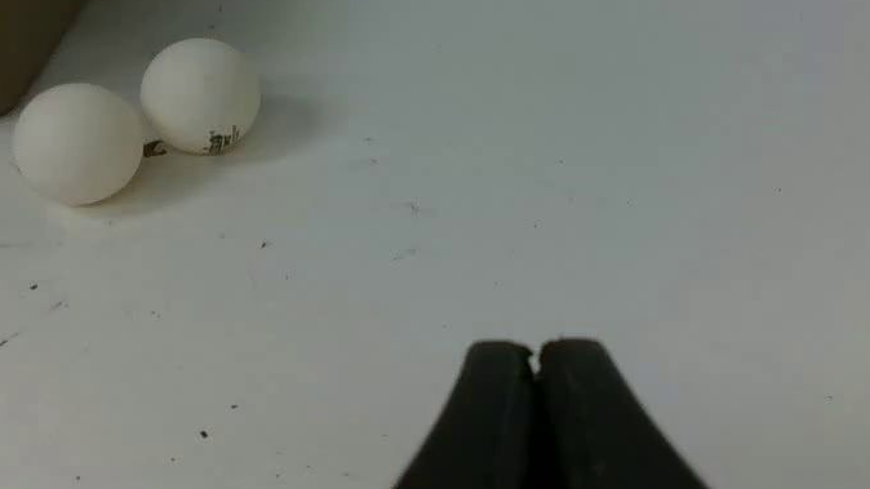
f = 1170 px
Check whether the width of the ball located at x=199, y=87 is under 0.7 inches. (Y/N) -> N
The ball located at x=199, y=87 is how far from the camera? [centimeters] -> 39.8 centimeters
